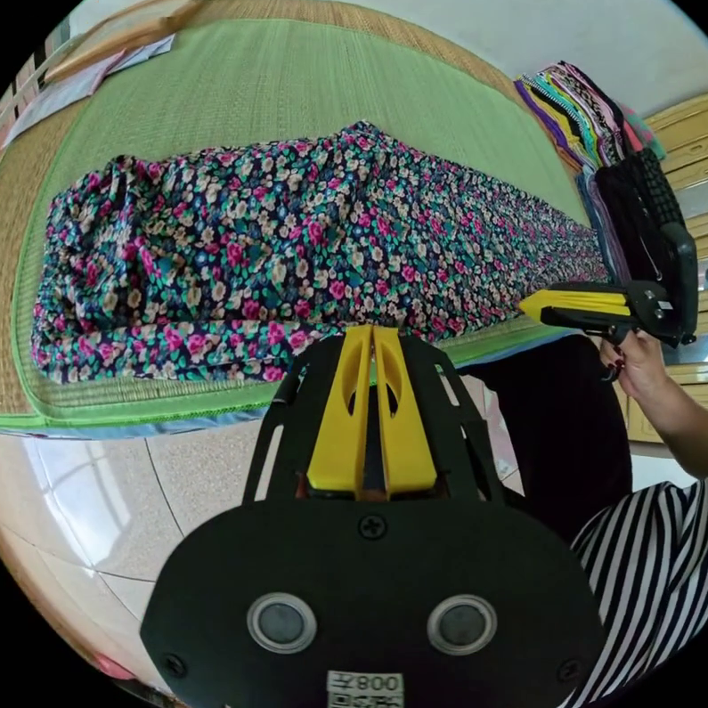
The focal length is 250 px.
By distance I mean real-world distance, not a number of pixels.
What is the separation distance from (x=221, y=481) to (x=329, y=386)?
0.906 meters

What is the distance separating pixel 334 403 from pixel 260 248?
0.574ft

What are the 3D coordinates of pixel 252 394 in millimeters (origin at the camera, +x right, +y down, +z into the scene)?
(-84, 34, 197)

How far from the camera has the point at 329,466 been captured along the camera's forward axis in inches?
2.66

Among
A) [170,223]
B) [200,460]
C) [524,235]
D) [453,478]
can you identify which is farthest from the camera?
[200,460]

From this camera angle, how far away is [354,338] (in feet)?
0.371

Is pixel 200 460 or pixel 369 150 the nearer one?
pixel 369 150

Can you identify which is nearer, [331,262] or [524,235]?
[331,262]

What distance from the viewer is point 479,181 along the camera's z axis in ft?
0.977

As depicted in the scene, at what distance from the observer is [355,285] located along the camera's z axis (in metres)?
0.230

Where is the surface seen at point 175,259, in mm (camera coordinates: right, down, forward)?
(-147, -74, 168)

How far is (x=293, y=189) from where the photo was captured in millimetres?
204

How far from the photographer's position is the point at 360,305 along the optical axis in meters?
0.230

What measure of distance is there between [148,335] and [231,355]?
0.234 ft

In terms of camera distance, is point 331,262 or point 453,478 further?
point 331,262

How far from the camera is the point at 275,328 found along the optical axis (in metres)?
0.192

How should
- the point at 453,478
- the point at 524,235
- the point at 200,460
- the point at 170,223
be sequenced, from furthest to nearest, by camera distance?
the point at 200,460 → the point at 524,235 → the point at 170,223 → the point at 453,478

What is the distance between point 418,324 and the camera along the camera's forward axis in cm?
24.4

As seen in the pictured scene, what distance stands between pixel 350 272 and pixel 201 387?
0.543 feet

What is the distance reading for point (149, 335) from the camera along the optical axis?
16.0 centimetres

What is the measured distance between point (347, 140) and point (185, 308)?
0.787 feet

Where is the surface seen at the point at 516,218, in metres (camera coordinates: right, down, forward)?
(0.263, -0.219, 0.319)

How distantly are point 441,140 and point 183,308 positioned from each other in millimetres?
415
